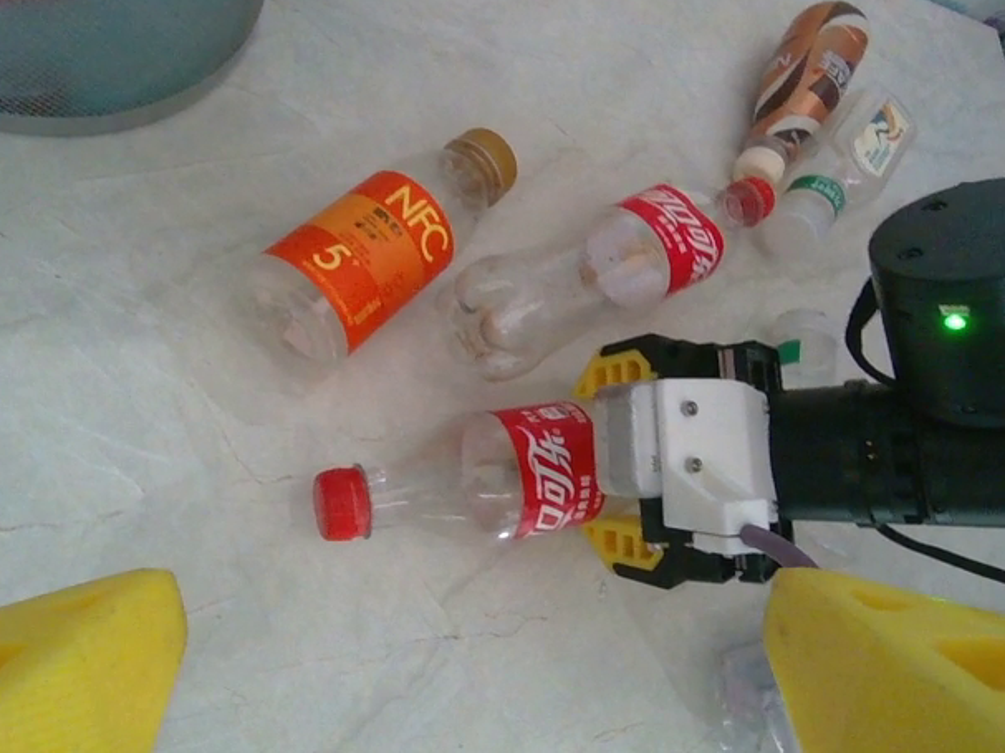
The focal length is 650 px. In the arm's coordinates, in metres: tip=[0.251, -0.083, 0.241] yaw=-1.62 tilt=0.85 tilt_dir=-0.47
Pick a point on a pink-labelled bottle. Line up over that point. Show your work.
Pink-labelled bottle: pixel (514, 306)
Going straight down, the gripper lands at: (258, 574)
Gap right in the image: about 0.101 m
Gap up in the image: about 0.121 m
Image right, in the arm's axes = (cos(yaw), sin(yaw)) = (cos(-1.62), sin(-1.62)) = (-0.049, -0.999)
Image up, in the arm's axes = (-sin(yaw), cos(yaw)) = (0.999, -0.049)
Move = gap right * image right + gap up * image up = 0.101 * (-0.049, -0.999) + 0.121 * (0.999, -0.049) = (0.116, -0.107) m
Goal = tip + move = (0.251, -0.083) + (0.116, -0.107) = (0.367, -0.190) m
Distance to move = sqrt(0.116^2 + (-0.107)^2) = 0.158 m
Lined up before the move (within 0.02 m)? 0.158 >= 0.02, so no
